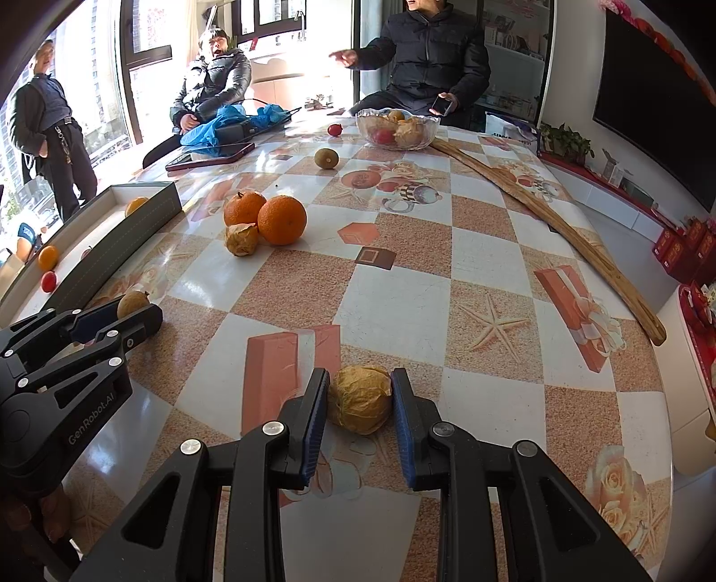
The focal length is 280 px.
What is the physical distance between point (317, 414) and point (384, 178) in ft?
0.848

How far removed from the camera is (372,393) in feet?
0.337

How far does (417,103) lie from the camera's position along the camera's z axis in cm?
93.0

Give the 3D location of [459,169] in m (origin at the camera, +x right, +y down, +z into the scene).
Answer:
(0.126, -0.175, 0.308)

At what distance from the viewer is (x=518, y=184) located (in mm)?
294

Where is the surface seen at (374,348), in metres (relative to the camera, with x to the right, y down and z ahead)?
(0.007, 0.021, 0.142)

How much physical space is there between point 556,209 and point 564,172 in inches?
67.42

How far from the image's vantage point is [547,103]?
1.173m

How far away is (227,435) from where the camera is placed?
0.354ft

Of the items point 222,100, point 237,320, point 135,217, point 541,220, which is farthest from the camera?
point 222,100

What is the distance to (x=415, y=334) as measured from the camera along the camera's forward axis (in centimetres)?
14.7

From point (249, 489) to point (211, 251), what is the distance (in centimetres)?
19.1

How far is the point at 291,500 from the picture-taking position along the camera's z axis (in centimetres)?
9.1

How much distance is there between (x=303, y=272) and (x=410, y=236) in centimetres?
8.5

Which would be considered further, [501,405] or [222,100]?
[222,100]

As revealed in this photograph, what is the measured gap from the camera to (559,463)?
0.095 m

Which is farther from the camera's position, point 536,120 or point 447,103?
point 536,120

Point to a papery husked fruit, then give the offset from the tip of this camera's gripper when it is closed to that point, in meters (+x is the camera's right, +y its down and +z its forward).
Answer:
(360, 399), offset (-0.001, -0.001, -0.027)
